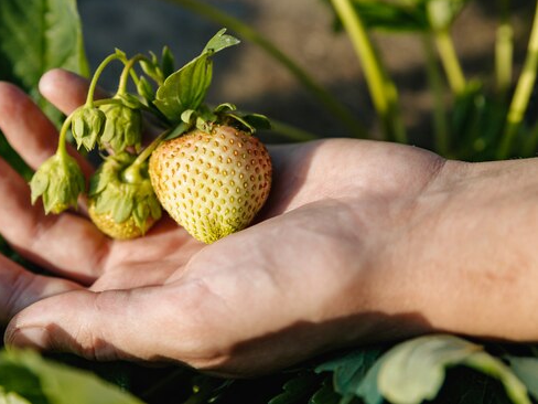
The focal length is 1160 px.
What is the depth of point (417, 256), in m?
0.309
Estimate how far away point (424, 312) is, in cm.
30.9
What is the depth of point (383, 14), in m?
0.490
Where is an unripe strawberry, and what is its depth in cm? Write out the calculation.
Position in the image: (212, 180)
Edges: (152, 183), (271, 177)
Size in pixels = √((271 − 152)² + (183 − 177)²) = 119 px
True size ≈ 3.3 cm
Depth = focal length × true size / size in pixels = 1160 × 3.3 / 119 = 32.2 cm
